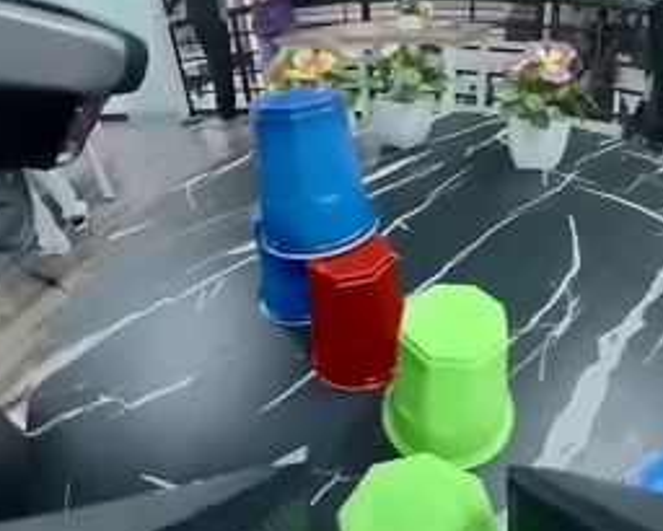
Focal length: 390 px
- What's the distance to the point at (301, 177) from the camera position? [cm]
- 19.7 centimetres
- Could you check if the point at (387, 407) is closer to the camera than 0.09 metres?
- no
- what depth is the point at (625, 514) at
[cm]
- 5.9 centimetres
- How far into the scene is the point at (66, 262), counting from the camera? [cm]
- 193.7 centimetres
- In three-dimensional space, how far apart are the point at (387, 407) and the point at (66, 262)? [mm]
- 2238 millimetres
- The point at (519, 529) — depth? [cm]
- 8.7 centimetres
